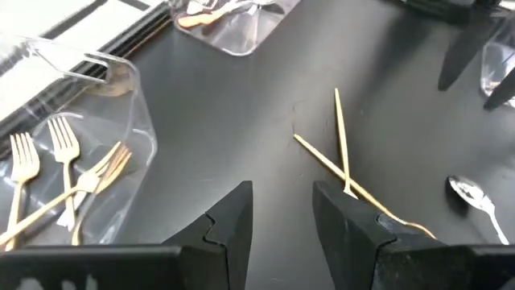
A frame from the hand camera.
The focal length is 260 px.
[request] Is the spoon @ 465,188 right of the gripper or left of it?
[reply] Right.
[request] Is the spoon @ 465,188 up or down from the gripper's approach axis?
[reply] Down.
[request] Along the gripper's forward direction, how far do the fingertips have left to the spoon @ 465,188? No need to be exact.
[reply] Roughly 0.18 m.
